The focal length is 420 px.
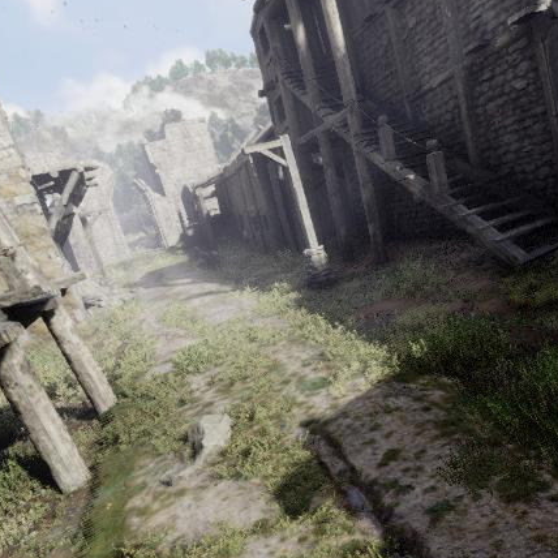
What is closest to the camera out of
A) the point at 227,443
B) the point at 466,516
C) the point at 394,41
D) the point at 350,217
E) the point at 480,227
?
the point at 466,516

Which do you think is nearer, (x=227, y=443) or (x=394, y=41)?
(x=227, y=443)

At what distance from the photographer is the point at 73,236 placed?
3460 centimetres

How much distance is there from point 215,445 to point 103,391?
4.15 m

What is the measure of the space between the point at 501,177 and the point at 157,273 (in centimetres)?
2155

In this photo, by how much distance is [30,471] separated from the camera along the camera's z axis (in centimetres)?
636

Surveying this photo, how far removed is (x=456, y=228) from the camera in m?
13.2

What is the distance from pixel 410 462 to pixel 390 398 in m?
1.31

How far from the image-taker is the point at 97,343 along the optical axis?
47.8 ft

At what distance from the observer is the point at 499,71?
1045cm

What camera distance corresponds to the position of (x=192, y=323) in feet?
40.3

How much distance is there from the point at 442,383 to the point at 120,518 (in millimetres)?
4120

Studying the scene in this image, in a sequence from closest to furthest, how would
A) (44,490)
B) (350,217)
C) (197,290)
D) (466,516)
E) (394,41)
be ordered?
(466,516)
(44,490)
(394,41)
(197,290)
(350,217)

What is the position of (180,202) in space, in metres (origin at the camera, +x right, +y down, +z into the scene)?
(-9.55, -7.35, 42.01)

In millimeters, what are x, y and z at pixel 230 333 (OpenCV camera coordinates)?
(-1228, 1419, 10730)

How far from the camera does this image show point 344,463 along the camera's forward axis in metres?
4.22

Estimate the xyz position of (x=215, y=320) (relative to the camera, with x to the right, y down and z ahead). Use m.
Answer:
(-1.86, 1.27, 12.55)

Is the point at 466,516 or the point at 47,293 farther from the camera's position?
the point at 47,293

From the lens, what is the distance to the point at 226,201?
109 feet

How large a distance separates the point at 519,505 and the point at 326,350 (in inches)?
184

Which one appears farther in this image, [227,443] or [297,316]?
[297,316]

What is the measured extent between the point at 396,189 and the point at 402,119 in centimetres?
255

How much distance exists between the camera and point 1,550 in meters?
4.94
